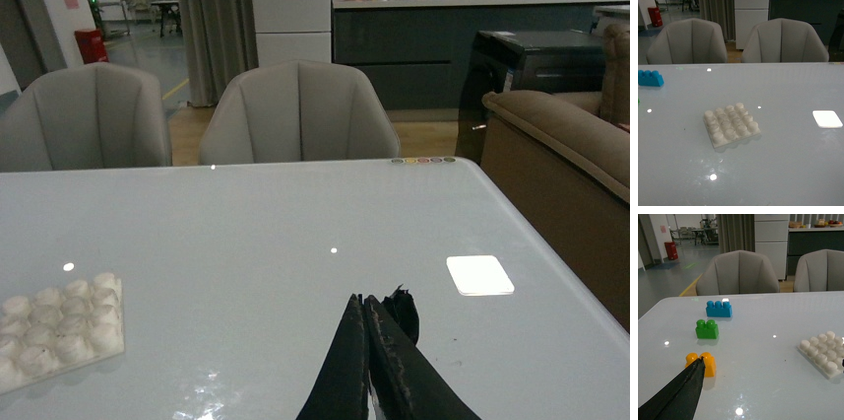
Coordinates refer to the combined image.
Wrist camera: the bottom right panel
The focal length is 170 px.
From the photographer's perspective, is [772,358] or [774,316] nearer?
[772,358]

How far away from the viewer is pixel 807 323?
603 mm

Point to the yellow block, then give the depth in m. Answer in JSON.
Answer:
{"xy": [709, 368], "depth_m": 0.405}

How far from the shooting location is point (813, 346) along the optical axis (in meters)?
0.47

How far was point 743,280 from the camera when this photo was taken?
1.03m

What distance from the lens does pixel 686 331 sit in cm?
61.2

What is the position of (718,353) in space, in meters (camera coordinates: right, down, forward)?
(-0.065, 0.104, 0.498)

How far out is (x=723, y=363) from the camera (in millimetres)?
461

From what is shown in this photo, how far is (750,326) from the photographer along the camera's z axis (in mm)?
610

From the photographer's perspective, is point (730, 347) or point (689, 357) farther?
point (730, 347)

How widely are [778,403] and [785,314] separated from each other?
39.2 cm

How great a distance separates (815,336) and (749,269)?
61.8cm

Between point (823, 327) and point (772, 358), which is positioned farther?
point (823, 327)

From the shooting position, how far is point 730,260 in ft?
3.36

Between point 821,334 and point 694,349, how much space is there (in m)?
0.39

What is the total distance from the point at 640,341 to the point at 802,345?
51.8 centimetres

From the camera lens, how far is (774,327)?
1.949 feet

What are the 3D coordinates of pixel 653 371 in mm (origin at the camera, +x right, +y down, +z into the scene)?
(-229, 143, 462)
